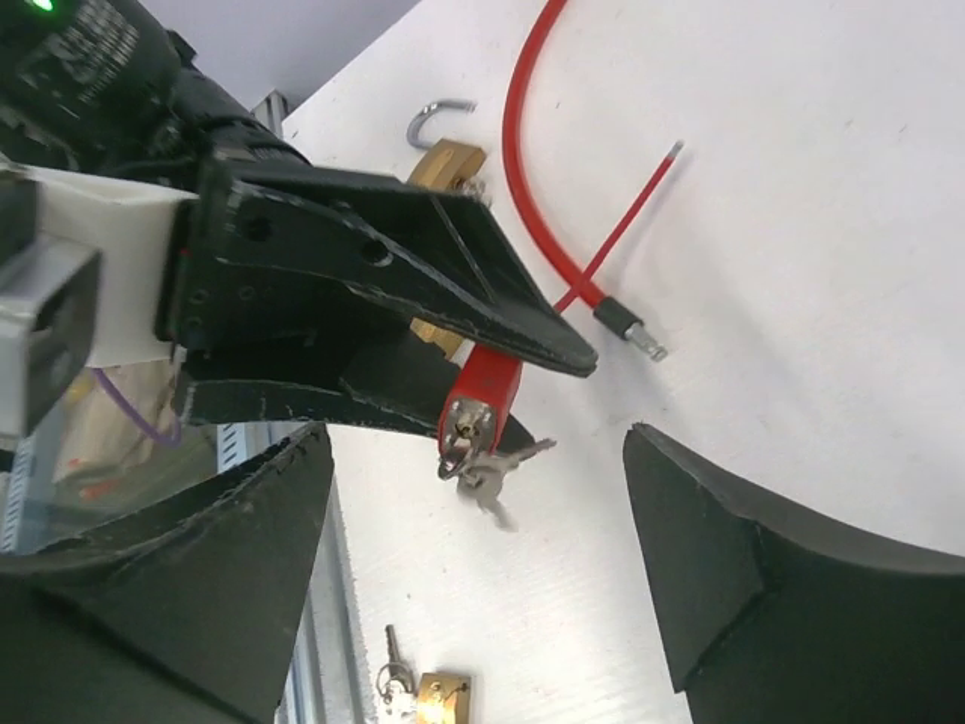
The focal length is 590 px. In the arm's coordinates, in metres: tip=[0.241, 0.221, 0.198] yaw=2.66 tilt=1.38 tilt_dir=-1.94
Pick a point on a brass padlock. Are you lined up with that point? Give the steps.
Brass padlock: at (444, 693)
Spot straight below the gripper: (674, 546)
Error right in the image ≈ -0.128 m
Error up in the image ≈ -0.067 m
Image right, in the arm's axes = (cos(yaw), sin(yaw)) = (cos(2.66), sin(2.66)) = (-0.886, 0.463)
Image up, in the arm's axes = (-sin(yaw), cos(yaw)) = (-0.463, -0.886)
Move = error right * image right + error up * image up = -0.128 * (-0.886, 0.463) + (-0.067) * (-0.463, -0.886) = (0.144, 0.000) m
New position = tip + move = (0.241, 0.221) + (0.144, 0.000) = (0.385, 0.221) m
Length of the move = sqrt(0.144^2 + 0.000^2) = 0.144 m
Lined up (within 0.02 m)? 0.144 >= 0.02, so no
